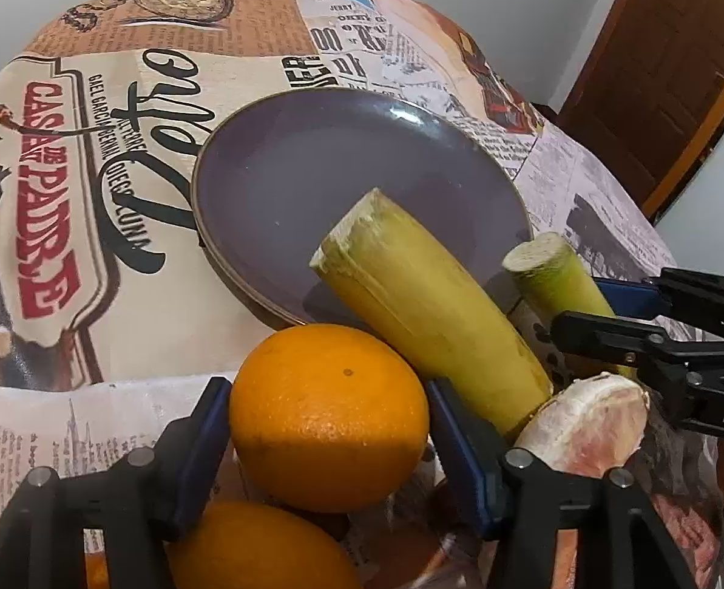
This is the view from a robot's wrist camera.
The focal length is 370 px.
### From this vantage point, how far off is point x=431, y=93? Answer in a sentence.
Point x=431, y=93 is at a depth of 33.8 centimeters.

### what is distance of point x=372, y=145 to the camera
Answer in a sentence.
The depth of point x=372, y=145 is 23.2 centimeters.

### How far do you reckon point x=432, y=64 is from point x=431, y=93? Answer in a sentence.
As the crow flies, point x=432, y=64 to point x=431, y=93 is 5.4 centimeters.

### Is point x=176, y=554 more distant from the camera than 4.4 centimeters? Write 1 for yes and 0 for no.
1

